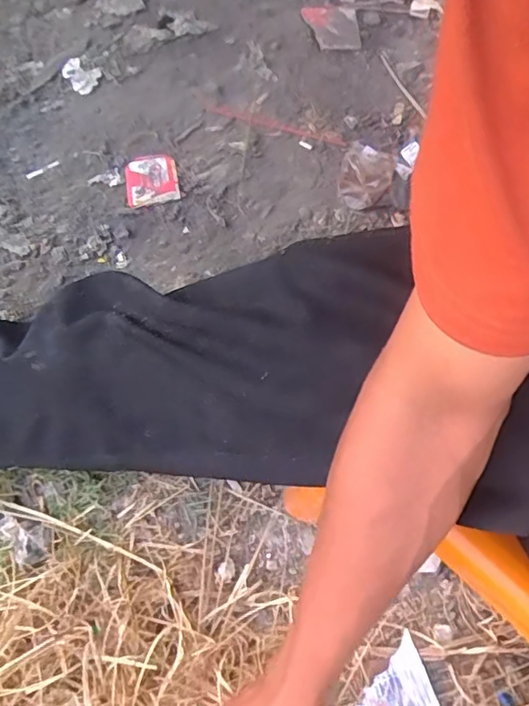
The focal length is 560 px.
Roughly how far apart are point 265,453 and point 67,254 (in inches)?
20.35

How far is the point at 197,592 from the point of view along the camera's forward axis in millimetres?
560

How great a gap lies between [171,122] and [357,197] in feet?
1.134

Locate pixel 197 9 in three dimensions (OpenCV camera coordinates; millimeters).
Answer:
(-128, -656, 1067)

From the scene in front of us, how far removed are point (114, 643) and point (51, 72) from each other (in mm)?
991

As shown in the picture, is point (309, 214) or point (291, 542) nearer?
point (291, 542)

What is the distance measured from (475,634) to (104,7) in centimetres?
125.6

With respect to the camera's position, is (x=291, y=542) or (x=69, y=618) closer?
(x=69, y=618)

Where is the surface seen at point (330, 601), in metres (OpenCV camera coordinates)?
(0.038, 0.141, 0.318)

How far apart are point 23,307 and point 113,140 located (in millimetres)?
337

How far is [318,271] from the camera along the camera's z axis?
1.199 ft

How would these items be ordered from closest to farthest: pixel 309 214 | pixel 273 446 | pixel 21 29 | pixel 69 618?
pixel 273 446 < pixel 69 618 < pixel 309 214 < pixel 21 29

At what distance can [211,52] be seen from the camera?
1008mm

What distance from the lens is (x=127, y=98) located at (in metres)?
0.960

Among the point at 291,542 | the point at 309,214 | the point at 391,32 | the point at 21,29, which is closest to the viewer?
the point at 291,542

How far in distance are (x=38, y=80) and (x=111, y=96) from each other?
6.78 inches

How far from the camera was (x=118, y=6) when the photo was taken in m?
1.124

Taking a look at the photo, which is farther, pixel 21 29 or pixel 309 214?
pixel 21 29

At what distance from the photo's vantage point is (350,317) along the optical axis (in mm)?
359

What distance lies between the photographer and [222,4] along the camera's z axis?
107.9 cm

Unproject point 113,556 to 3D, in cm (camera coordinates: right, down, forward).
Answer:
(-15.6, 21.0, 57.8)

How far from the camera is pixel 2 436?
0.511 metres

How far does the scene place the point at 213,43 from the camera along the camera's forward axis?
1021 millimetres
